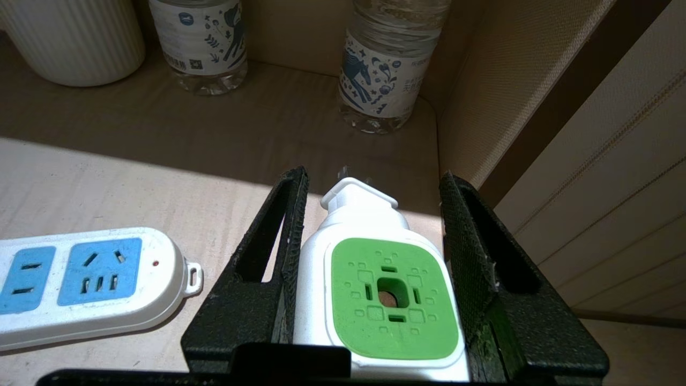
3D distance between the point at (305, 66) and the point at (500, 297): 30.7cm.
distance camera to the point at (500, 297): 7.5cm.
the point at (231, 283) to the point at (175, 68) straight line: 26.0cm.
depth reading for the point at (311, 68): 33.5cm.
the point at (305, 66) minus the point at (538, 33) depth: 16.1cm.
